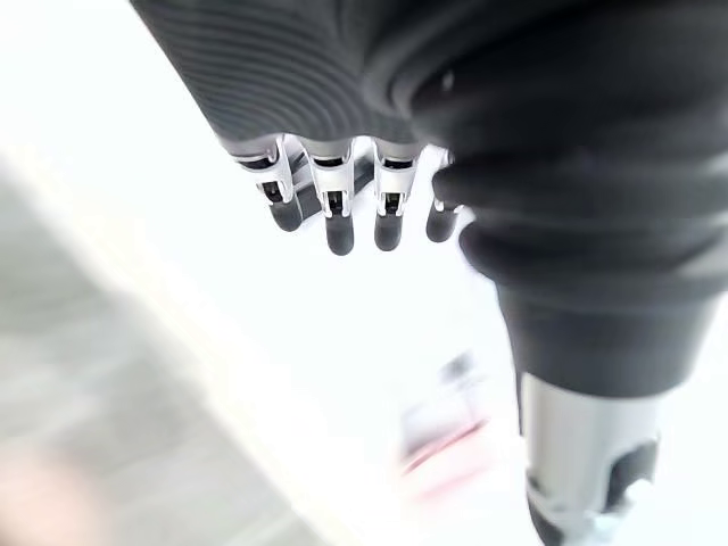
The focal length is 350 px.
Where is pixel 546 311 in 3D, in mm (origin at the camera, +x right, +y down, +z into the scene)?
(30, 3, 60)

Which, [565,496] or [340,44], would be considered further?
[565,496]

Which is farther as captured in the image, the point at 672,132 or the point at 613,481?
the point at 613,481

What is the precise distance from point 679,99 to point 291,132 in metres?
0.069

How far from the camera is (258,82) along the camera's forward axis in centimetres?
6.8

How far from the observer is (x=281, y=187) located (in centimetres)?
14.7

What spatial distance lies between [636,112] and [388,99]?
3.6 centimetres

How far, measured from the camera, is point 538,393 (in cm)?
7.1

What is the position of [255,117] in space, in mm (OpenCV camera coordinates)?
(-25, -39, 78)

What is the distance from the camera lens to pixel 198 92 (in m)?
0.073

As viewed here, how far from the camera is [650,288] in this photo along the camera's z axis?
0.050 meters

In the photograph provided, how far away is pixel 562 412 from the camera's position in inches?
2.74

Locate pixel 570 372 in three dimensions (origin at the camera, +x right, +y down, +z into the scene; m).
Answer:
(0.036, 0.014, 0.064)

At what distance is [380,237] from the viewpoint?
181 millimetres

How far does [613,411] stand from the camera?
2.52 inches

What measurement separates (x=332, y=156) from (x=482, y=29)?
85 millimetres

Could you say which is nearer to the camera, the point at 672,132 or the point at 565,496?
the point at 672,132

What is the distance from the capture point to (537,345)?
0.066m

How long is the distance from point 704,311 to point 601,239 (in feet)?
0.069

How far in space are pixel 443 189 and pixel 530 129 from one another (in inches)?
0.72

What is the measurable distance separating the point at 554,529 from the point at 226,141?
125 mm
